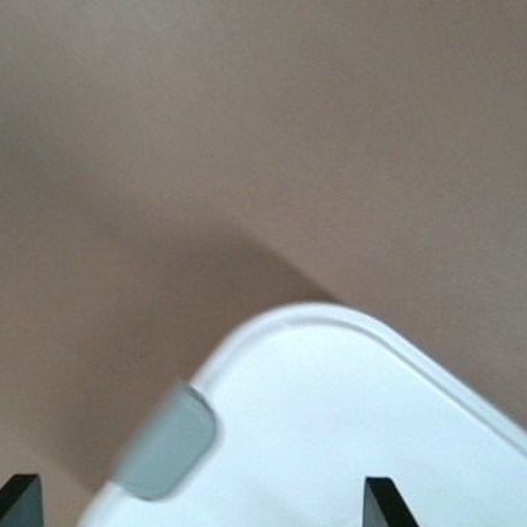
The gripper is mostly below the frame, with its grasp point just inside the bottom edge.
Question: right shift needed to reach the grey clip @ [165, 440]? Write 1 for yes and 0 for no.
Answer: 0

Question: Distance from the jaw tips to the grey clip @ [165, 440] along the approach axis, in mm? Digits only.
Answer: 108

